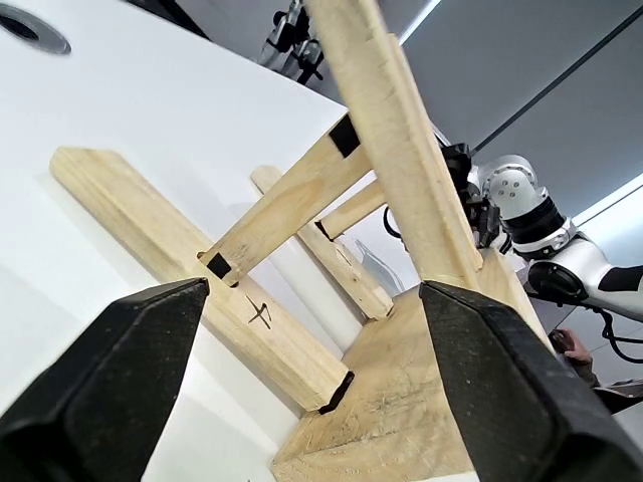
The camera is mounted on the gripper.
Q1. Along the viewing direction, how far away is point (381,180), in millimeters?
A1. 138 mm.

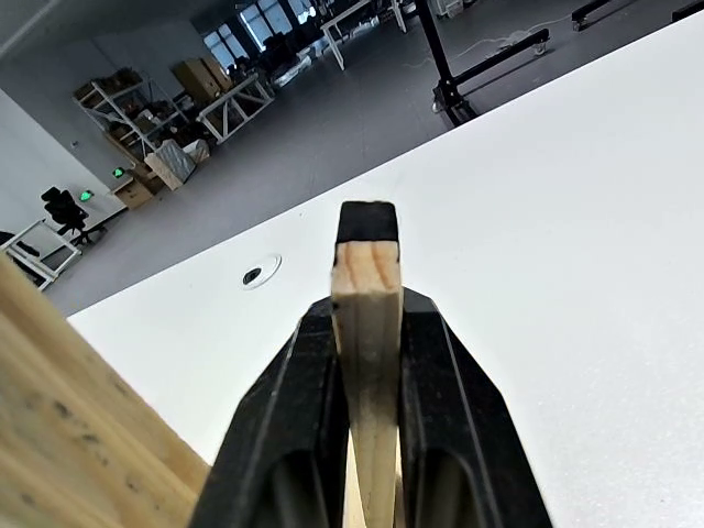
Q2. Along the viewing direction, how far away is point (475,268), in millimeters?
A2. 239 mm.

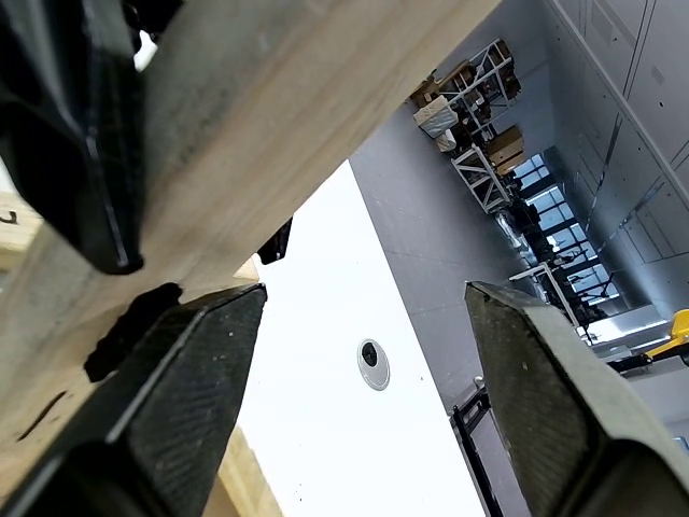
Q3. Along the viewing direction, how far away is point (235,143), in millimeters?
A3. 58 mm.

